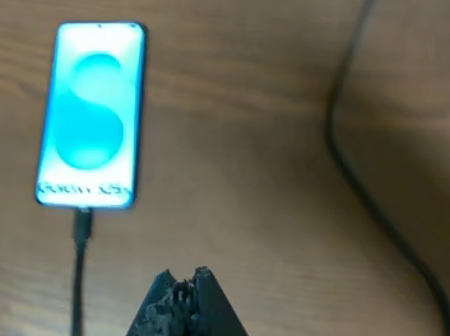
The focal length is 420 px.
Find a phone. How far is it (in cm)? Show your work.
Pixel: (87, 163)
Endpoints: (47, 110), (139, 117)
Apparent size = √((139 - 47)² + (117 - 110)²) = 92 px
Actual size ≈ 7.4 cm
Distance = focal length · actual size / apparent size = 420 · 7.4 / 92 = 33.8 cm
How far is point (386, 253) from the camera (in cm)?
29.8
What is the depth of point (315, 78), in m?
0.337
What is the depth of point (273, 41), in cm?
34.7
